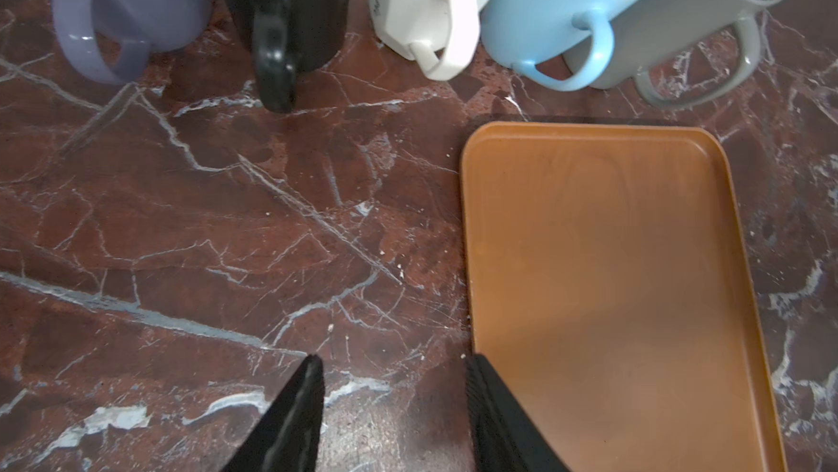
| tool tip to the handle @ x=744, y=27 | 28.2 cm |
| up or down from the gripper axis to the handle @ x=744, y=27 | up |
